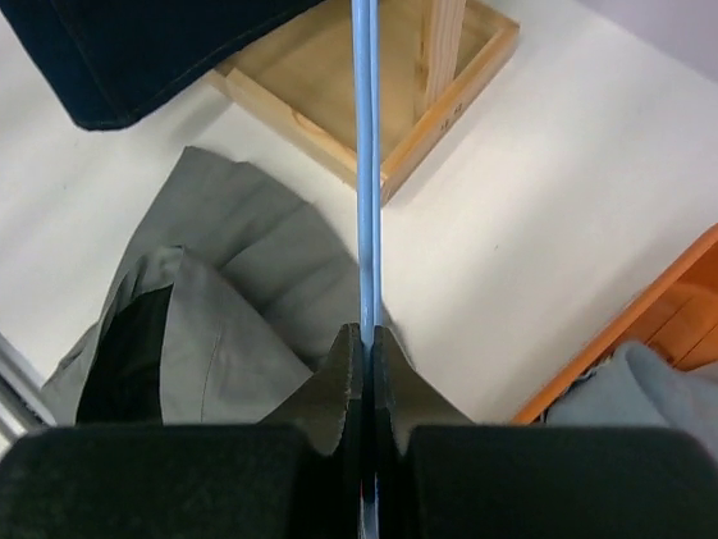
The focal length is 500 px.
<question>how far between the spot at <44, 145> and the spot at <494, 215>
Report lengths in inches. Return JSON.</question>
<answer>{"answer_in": 20.4}</answer>
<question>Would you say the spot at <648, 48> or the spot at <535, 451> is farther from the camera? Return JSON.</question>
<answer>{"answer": "spot at <648, 48>"}</answer>
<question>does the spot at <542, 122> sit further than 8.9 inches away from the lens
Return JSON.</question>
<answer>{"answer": true}</answer>
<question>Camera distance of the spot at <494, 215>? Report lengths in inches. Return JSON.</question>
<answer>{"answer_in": 20.4}</answer>
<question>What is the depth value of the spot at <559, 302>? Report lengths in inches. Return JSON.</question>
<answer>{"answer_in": 19.2}</answer>
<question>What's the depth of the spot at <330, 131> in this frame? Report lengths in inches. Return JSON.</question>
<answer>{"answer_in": 21.7}</answer>
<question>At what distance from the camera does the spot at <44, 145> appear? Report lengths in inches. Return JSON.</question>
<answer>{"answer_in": 23.1}</answer>
